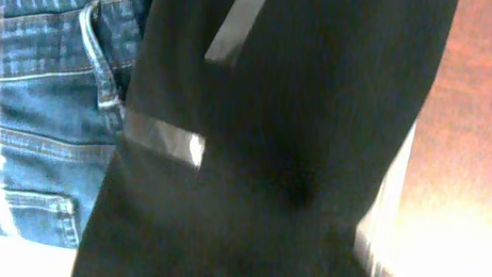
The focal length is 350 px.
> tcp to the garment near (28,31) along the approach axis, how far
14.0 cm.
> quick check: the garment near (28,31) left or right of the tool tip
Left!
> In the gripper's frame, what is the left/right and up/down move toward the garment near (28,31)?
13.7 cm to the left, then 2.7 cm up.
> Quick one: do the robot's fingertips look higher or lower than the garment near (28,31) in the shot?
Lower.
